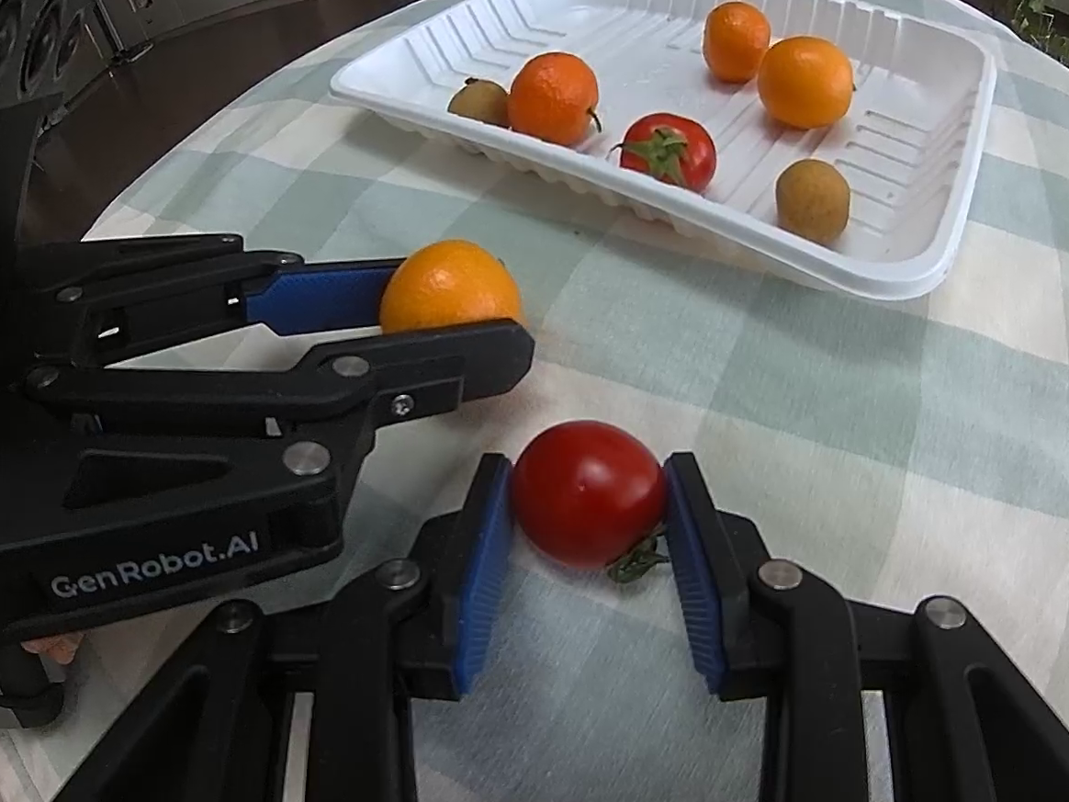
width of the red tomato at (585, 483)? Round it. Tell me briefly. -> Maybe 3 centimeters.
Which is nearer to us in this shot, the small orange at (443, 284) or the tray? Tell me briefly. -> I'd say the small orange.
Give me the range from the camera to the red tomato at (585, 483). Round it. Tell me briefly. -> I'd estimate 10 centimeters.
